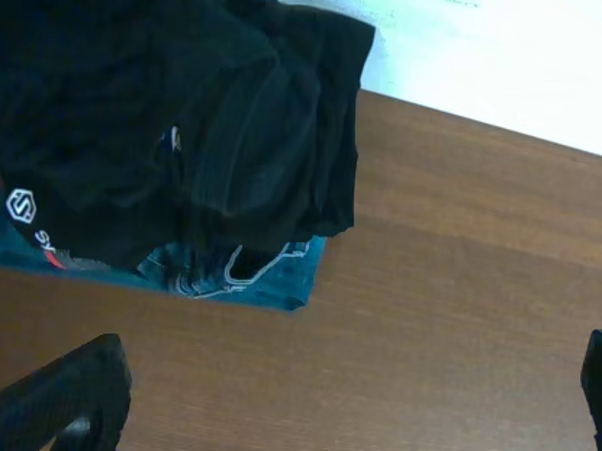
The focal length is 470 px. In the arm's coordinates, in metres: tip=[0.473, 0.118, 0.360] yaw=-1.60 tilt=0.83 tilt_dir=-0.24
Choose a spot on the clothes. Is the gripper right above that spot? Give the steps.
Clothes: pixel (99, 74)
Where the gripper would land: (267, 359)
Offset right in the picture ~ -0.123 m
Offset up in the picture ~ 0.161 m
Picture right, in the arm's axes = (cos(yaw), sin(yaw)) = (cos(-1.60), sin(-1.60)) = (-0.029, -1.000)
Picture up, in the arm's axes = (-sin(yaw), cos(yaw)) = (1.000, -0.029)
Move = offset right * picture right + offset up * picture up = -0.123 * (-0.029, -1.000) + 0.161 * (1.000, -0.029) = (0.165, 0.118) m
New position = tip + move = (0.473, 0.118) + (0.165, 0.118) = (0.638, 0.236) m
Length of the move = sqrt(0.165**2 + 0.118**2) = 0.203 m
Lined up (within 0.02 m)? 0.203 >= 0.02, so no
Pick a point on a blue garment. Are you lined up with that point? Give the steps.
Blue garment: pixel (244, 277)
Where the gripper would land: (267, 359)
Offset right in the picture ~ -0.027 m
Offset up in the picture ~ 0.059 m
Picture right, in the arm's axes = (cos(yaw), sin(yaw)) = (cos(-1.60), sin(-1.60)) = (-0.029, -1.000)
Picture up, in the arm's axes = (-sin(yaw), cos(yaw)) = (1.000, -0.029)
Move = offset right * picture right + offset up * picture up = -0.027 * (-0.029, -1.000) + 0.059 * (1.000, -0.029) = (0.060, 0.025) m
New position = tip + move = (0.473, 0.118) + (0.060, 0.025) = (0.533, 0.143) m
Length of the move = sqrt(0.060**2 + 0.025**2) = 0.065 m
Lined up (within 0.02 m)? 0.065 >= 0.02, so no
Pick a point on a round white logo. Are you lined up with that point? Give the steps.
Round white logo: pixel (22, 205)
Where the gripper would land: (267, 359)
Offset right in the picture ~ -0.176 m
Offset up in the picture ~ 0.095 m
Picture right, in the arm's axes = (cos(yaw), sin(yaw)) = (cos(-1.60), sin(-1.60)) = (-0.029, -1.000)
Picture up, in the arm's axes = (-sin(yaw), cos(yaw)) = (1.000, -0.029)
Move = offset right * picture right + offset up * picture up = -0.176 * (-0.029, -1.000) + 0.095 * (1.000, -0.029) = (0.100, 0.173) m
New position = tip + move = (0.473, 0.118) + (0.100, 0.173) = (0.573, 0.291) m
Length of the move = sqrt(0.100**2 + 0.173**2) = 0.200 m
Lined up (within 0.02 m)? 0.200 >= 0.02, so no
